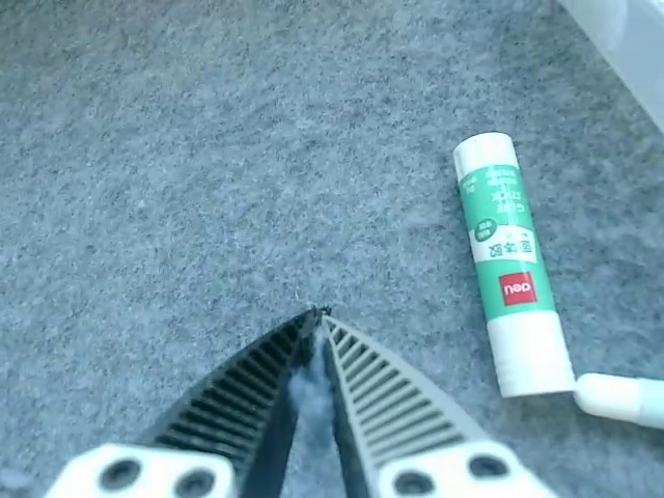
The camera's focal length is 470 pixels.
[INFO] the glue stick seen at x=510, y=264 observed depth: 13.5 cm
[INFO] the point at x=419, y=138 vs the point at x=23, y=451 closest: the point at x=419, y=138
[INFO] depth margin the point at x=151, y=25 over the point at x=268, y=46: 4.4 cm
[INFO] farther object (the point at x=376, y=278 | the point at x=449, y=414): the point at x=376, y=278
[INFO] distance from camera to the point at x=444, y=270: 16.0 cm
[INFO] measured distance the point at x=151, y=25 to the glue stick seen at x=510, y=264: 24.7 cm
[INFO] direct distance the point at x=268, y=46–the point at x=376, y=278: 13.3 cm
